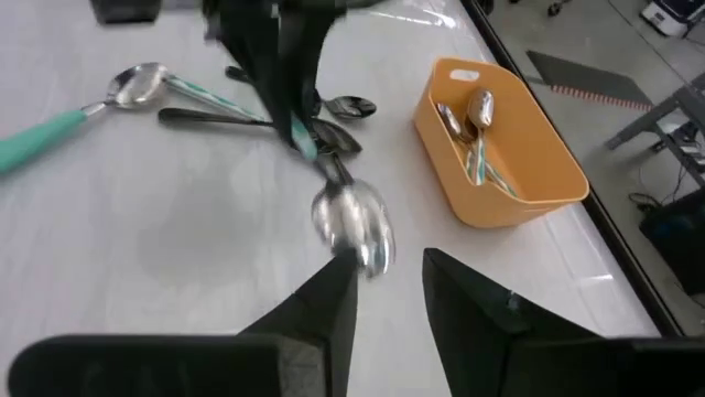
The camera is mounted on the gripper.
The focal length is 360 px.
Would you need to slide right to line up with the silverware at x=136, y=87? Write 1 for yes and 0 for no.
0
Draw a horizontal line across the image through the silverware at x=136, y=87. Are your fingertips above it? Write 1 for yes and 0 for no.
0.
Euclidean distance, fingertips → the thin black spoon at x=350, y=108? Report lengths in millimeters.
That's about 323 millimeters.
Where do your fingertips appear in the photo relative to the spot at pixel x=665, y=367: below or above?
The fingertips appear above the spot at pixel x=665, y=367 in the photo.
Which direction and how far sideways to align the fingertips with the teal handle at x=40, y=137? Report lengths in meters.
Roughly 0.244 meters left for the teal handle at x=40, y=137.
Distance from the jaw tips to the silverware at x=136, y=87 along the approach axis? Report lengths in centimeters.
23.0 centimeters in the pointing direction.
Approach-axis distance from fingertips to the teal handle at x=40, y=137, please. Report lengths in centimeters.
16.3 centimeters along the approach axis.
